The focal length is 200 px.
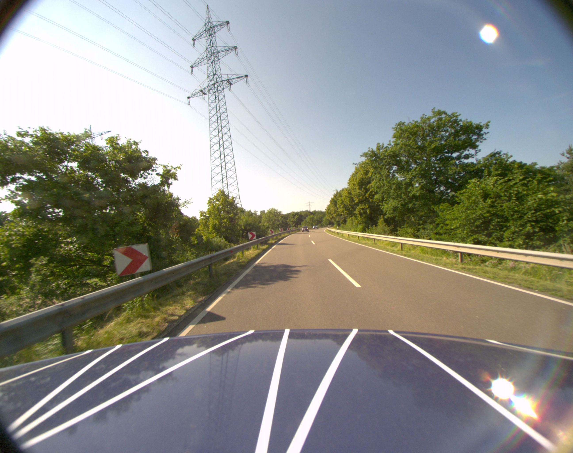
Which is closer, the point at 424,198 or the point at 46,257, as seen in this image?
the point at 46,257

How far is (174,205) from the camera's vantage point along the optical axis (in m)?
8.52

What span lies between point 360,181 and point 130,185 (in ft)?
71.3

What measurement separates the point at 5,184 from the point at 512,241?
18461 mm

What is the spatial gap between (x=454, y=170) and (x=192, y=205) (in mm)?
14417

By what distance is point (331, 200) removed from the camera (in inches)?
1725

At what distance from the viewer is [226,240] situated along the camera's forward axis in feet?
60.1

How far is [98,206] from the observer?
247 inches

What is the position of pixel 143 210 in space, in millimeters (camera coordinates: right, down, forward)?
(-5058, -639, 7043)

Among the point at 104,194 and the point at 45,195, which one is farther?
the point at 104,194

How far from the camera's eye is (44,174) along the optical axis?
249 inches

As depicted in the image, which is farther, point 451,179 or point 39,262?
point 451,179

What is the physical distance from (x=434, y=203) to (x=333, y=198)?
1188 inches

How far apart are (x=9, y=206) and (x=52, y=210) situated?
2.37 ft

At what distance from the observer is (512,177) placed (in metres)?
10.7

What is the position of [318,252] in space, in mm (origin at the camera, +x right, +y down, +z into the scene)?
(1906, 1459, 12565)

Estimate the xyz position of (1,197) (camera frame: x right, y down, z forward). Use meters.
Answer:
(-7.99, -0.88, 5.62)

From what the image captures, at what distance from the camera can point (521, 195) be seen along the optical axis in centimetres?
846

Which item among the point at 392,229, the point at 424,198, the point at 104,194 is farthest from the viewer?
the point at 392,229

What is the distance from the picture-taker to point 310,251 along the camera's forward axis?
12.8m

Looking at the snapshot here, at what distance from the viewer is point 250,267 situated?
327 inches

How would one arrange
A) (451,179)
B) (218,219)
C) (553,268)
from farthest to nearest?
(218,219) > (451,179) > (553,268)

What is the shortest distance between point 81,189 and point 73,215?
908 millimetres
